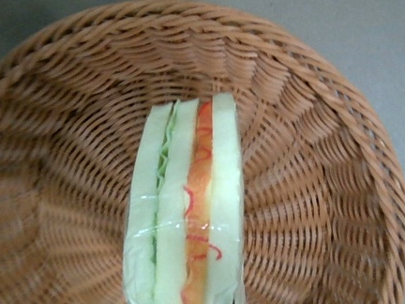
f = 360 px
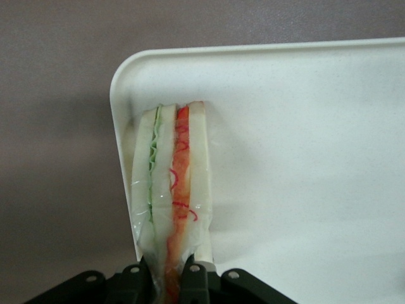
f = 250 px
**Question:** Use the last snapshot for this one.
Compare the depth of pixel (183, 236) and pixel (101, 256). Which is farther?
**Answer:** Pixel (101, 256).

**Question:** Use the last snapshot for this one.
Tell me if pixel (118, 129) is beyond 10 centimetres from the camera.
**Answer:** Yes.

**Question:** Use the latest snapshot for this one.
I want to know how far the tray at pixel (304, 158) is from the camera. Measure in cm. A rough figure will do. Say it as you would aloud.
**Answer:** Twenty centimetres.

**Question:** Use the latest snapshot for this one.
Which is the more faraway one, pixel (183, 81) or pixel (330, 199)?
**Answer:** Pixel (330, 199).

